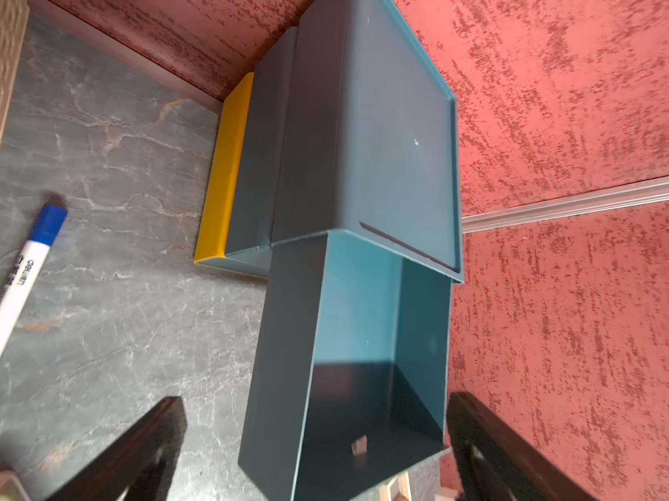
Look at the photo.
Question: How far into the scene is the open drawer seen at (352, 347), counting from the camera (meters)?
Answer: 0.270

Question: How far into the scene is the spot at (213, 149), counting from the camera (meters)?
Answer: 0.344

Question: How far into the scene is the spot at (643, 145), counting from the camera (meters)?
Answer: 0.463

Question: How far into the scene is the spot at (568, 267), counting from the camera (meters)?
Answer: 0.652

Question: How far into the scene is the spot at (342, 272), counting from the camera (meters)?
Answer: 0.263

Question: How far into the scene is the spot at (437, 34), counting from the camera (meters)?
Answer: 0.289

